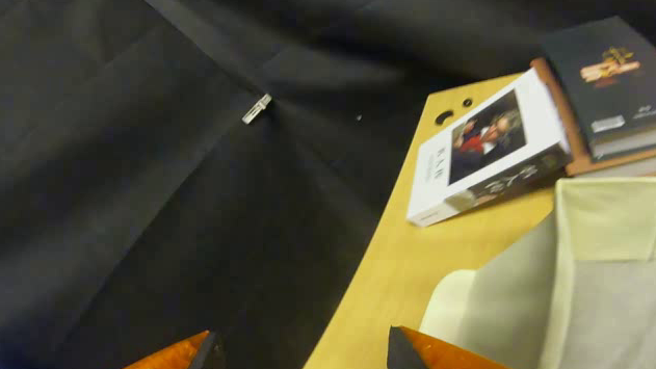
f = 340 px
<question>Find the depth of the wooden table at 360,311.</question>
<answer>50.3cm</answer>
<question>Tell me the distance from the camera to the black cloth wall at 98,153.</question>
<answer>69.6cm</answer>
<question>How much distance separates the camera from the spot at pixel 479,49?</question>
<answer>65.9cm</answer>
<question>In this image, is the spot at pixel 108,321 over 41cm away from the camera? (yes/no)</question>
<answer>Yes</answer>
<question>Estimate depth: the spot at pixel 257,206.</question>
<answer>92.3cm</answer>
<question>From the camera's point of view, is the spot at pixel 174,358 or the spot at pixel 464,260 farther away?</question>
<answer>The spot at pixel 464,260</answer>
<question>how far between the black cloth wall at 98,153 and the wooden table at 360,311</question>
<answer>71.8cm</answer>
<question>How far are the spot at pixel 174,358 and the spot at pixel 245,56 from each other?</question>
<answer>90.8cm</answer>
